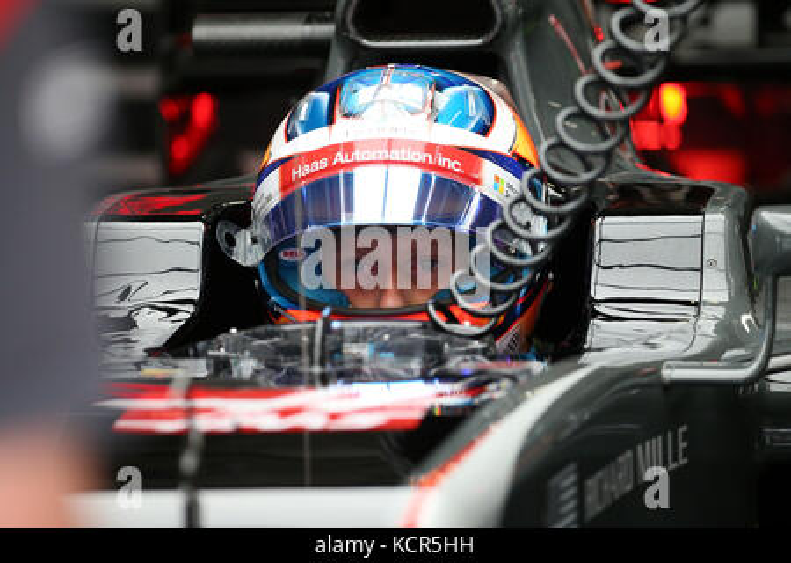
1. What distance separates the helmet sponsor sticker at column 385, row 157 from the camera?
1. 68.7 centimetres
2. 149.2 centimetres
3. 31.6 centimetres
2. 149.2 centimetres
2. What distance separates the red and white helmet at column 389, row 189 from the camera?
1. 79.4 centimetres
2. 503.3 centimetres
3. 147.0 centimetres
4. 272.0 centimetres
3. 147.0 centimetres
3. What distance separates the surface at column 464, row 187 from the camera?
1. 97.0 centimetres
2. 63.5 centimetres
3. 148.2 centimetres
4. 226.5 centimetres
3. 148.2 centimetres
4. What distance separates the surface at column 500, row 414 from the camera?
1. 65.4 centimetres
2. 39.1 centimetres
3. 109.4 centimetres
3. 109.4 centimetres
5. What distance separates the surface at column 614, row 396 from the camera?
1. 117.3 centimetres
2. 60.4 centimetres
1. 117.3 centimetres
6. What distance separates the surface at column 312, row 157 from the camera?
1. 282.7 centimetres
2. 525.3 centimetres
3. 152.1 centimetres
3. 152.1 centimetres
